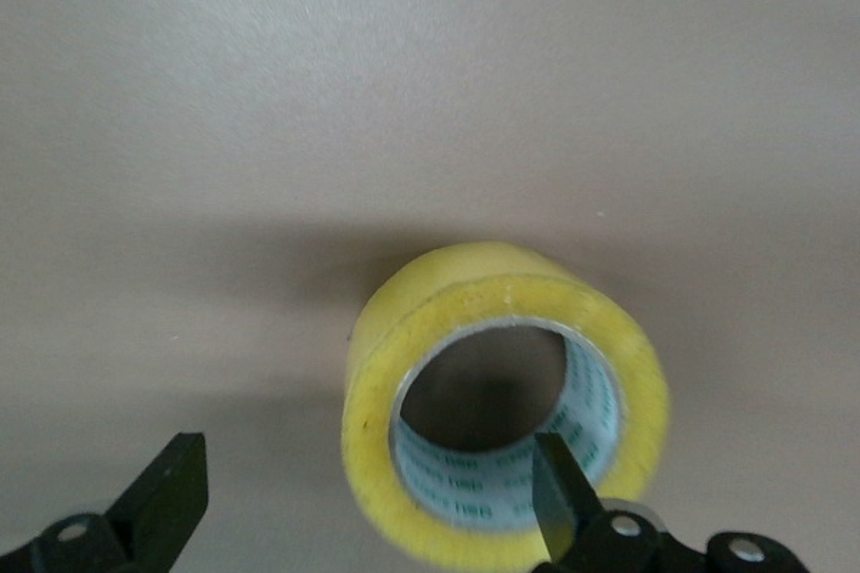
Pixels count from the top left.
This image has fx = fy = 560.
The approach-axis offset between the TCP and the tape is 0.02 m.
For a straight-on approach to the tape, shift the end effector 0.03 m to the right and 0.03 m down.
